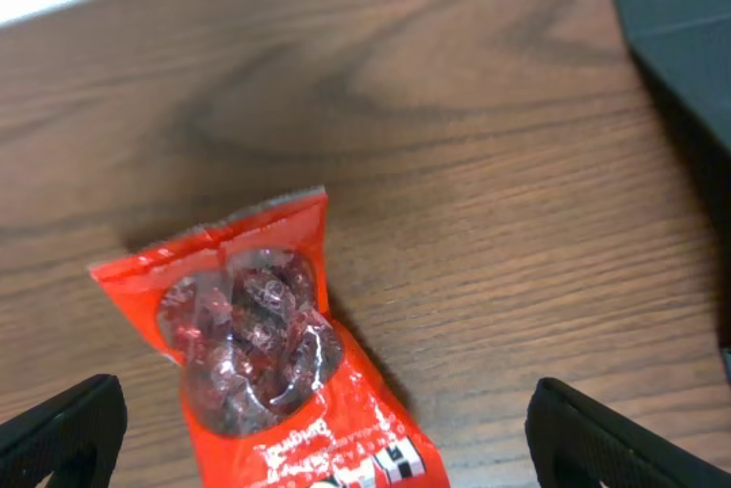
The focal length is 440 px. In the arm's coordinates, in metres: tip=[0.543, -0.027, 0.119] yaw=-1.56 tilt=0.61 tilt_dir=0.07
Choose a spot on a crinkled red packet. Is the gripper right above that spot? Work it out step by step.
Crinkled red packet: pixel (299, 422)
Going straight down, the gripper lands at: (328, 358)
Error right in the image ≈ -0.012 m
Error up in the image ≈ -0.027 m
Image right, in the arm's axes = (cos(yaw), sin(yaw)) = (cos(-1.56), sin(-1.56)) = (0.011, -1.000)
Image up, in the arm's axes = (-sin(yaw), cos(yaw)) = (1.000, 0.011)
Move = error right × image right + error up × image up = -0.012 × (0.011, -1.000) + (-0.027) × (1.000, 0.011) = (-0.027, 0.012) m
Target = tip + move = (0.543, -0.027) + (-0.027, 0.012) = (0.516, -0.015) m
Length of the move = √((-0.027)² + 0.012²) = 0.030 m
Lined up (within 0.02 m)? 0.030 ≥ 0.02, so no
